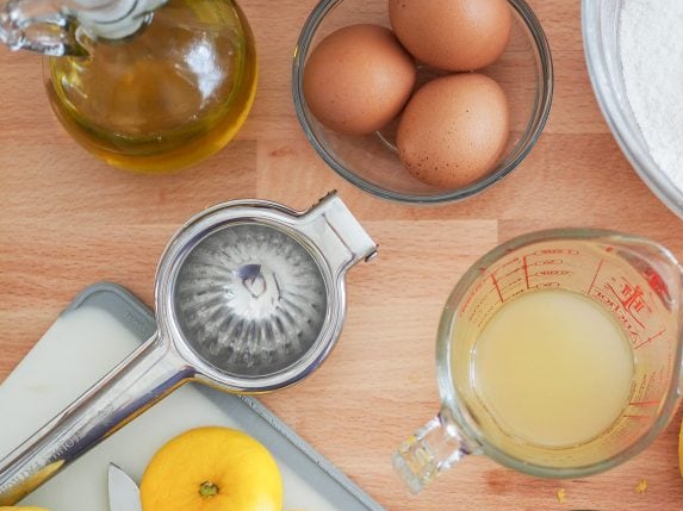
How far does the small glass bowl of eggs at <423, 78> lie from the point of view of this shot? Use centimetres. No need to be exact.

62 centimetres

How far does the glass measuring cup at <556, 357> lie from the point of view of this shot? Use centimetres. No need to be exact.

60 centimetres

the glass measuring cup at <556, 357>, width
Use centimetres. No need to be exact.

10 centimetres

